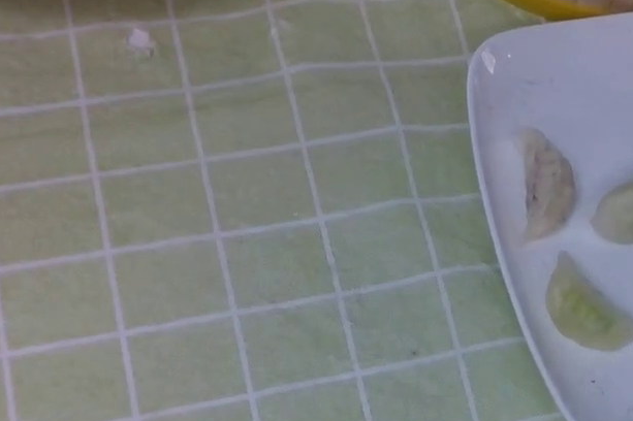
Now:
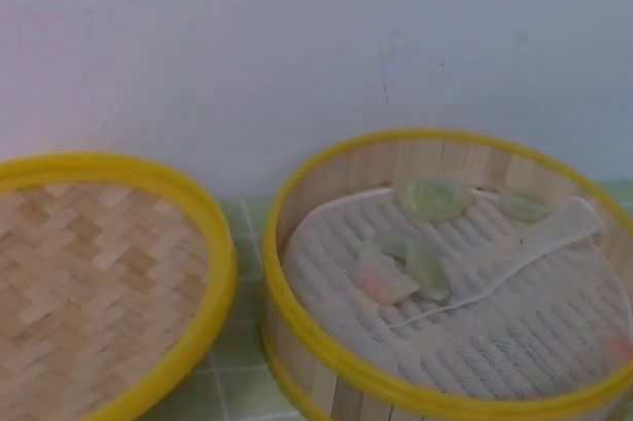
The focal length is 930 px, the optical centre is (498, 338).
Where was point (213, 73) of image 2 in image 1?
out of view
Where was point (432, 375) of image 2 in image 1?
out of view
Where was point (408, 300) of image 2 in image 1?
out of view
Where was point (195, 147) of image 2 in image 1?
out of view
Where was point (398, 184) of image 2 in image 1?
out of view
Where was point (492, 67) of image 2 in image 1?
out of view
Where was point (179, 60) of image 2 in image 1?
out of view
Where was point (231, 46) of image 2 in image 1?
out of view
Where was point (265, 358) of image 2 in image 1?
out of view
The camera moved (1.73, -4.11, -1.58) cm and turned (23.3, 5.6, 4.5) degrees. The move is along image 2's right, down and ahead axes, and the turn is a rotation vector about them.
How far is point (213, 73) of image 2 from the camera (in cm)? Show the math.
In image 1: out of view, so can't triangulate
Estimated depth ≈ 59.9 cm
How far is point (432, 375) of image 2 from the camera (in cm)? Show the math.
In image 1: out of view, so can't triangulate
Estimated depth ≈ 56.1 cm
